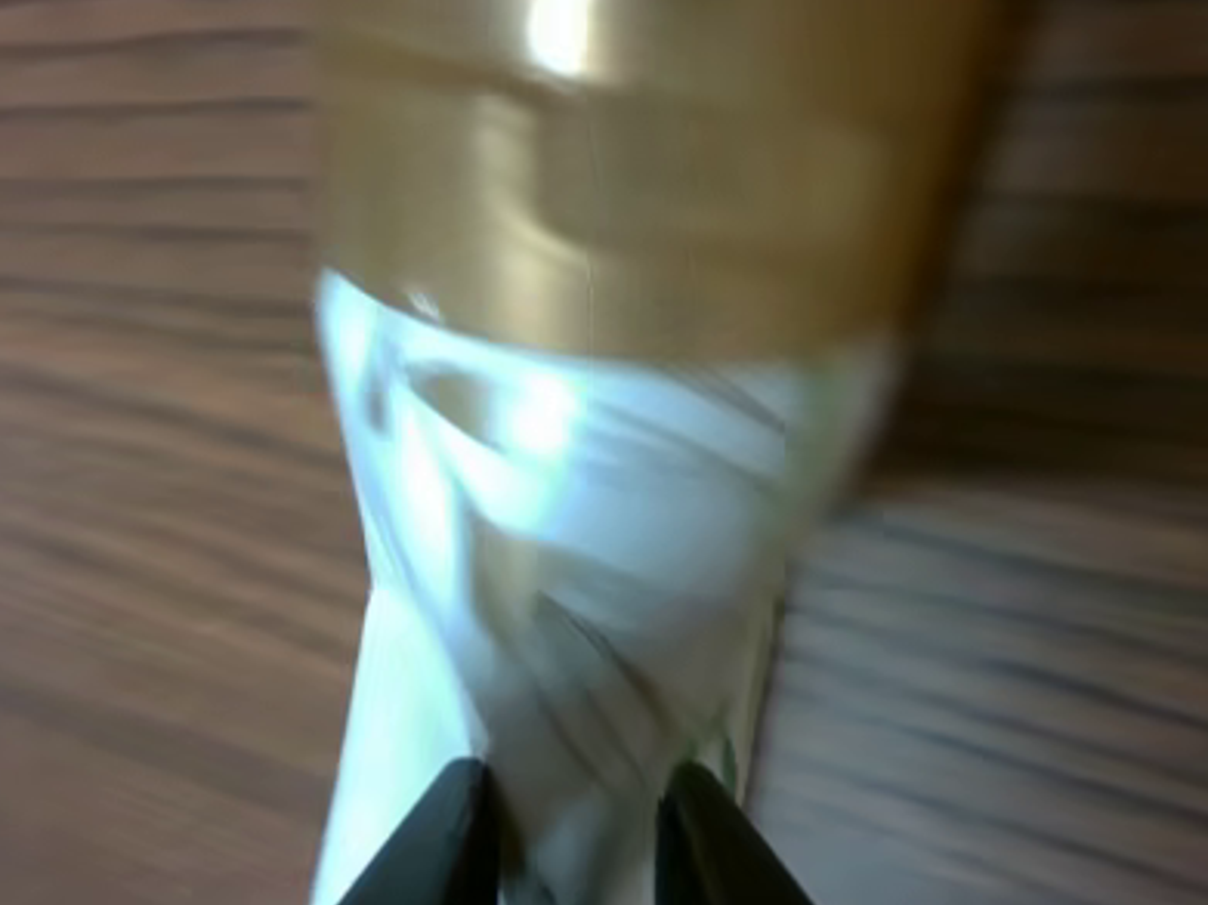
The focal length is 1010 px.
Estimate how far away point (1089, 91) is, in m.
0.090
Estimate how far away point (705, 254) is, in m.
0.100
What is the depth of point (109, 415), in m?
0.150
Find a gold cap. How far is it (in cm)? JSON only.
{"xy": [644, 94], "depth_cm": 9.6}
